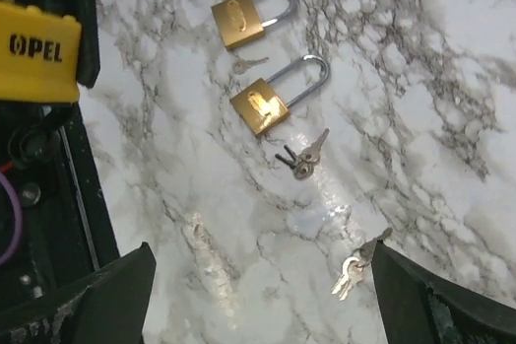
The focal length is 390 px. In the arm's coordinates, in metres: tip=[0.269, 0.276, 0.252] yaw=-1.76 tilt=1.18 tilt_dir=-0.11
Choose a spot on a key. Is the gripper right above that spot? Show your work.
Key: pixel (240, 66)
Going straight down, the gripper lands at: (319, 298)
Offset right in the image ≈ -0.082 m
Offset up in the image ≈ 0.272 m
Image right, in the arm's axes = (cos(yaw), sin(yaw)) = (cos(-1.76), sin(-1.76)) = (-0.188, -0.982)
Image up, in the arm's axes = (-sin(yaw), cos(yaw)) = (0.982, -0.188)
Move = offset right × image right + offset up × image up = -0.082 × (-0.188, -0.982) + 0.272 × (0.982, -0.188) = (0.283, 0.029) m
Target = tip + move = (0.269, 0.276) + (0.283, 0.029) = (0.552, 0.305) m
Distance to move = √(0.283² + 0.029²) = 0.284 m
Lined up (within 0.02 m)? 0.284 ≥ 0.02, so no
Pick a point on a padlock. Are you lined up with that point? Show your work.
Padlock: pixel (258, 103)
Going straight down, the gripper lands at: (319, 298)
Offset right in the image ≈ -0.056 m
Offset up in the image ≈ 0.208 m
Image right, in the arm's axes = (cos(yaw), sin(yaw)) = (cos(-1.76), sin(-1.76)) = (-0.188, -0.982)
Image up, in the arm's axes = (-sin(yaw), cos(yaw)) = (0.982, -0.188)
Move = offset right × image right + offset up × image up = -0.056 × (-0.188, -0.982) + 0.208 × (0.982, -0.188) = (0.215, 0.016) m
Target = tip + move = (0.269, 0.276) + (0.215, 0.016) = (0.484, 0.292) m
Distance to move = √(0.215² + 0.016²) = 0.216 m
Lined up (within 0.02 m)? 0.216 ≥ 0.02, so no
